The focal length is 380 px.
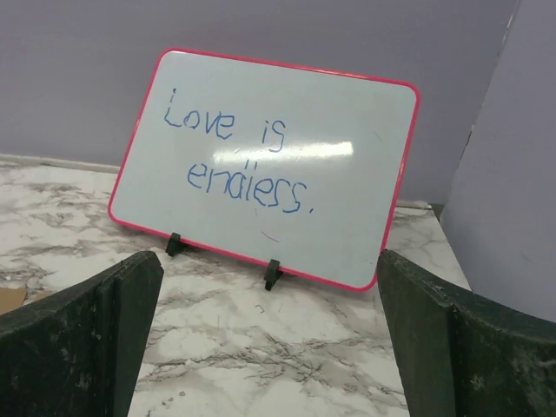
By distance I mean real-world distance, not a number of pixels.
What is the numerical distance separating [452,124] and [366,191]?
0.295 metres

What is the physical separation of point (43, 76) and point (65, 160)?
0.554 feet

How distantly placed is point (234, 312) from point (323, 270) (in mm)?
129

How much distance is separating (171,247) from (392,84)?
39.0 centimetres

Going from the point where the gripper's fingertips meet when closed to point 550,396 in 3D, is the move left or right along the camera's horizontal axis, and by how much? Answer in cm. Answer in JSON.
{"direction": "right", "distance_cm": 4.5}

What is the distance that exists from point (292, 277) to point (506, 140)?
393mm

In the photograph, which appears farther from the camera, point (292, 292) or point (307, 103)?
point (307, 103)

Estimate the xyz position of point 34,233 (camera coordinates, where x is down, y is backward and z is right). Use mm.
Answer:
(38, -576, -374)

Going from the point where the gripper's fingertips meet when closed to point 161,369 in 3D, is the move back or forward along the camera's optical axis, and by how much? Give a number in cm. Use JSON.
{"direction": "forward", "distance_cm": 25.5}

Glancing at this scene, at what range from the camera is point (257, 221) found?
535 mm

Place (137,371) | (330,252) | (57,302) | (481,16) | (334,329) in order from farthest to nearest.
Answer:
(481,16) → (330,252) → (334,329) → (137,371) → (57,302)

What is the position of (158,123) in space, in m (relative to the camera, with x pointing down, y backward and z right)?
(-0.134, -0.597, -0.189)

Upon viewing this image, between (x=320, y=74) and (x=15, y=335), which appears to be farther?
(x=320, y=74)

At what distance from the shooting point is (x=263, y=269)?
0.552 meters

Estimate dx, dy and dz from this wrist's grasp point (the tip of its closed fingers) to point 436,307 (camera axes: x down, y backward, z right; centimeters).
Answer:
(0.4, 5.8, 4.3)

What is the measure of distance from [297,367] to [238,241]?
0.190 metres

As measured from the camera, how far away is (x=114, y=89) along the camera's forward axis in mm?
699

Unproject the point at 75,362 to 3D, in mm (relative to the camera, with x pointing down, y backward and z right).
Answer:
(36, -88, -48)

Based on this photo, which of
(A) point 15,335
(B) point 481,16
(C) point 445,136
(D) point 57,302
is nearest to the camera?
(A) point 15,335

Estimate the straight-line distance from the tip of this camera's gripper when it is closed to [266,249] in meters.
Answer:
0.378

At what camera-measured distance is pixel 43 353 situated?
77 mm

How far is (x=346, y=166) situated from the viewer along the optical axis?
20.68 inches

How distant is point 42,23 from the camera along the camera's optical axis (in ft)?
2.116

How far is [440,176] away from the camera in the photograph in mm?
745

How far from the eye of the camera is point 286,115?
556 millimetres

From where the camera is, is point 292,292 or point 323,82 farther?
point 323,82

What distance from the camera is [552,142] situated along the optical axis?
475 millimetres
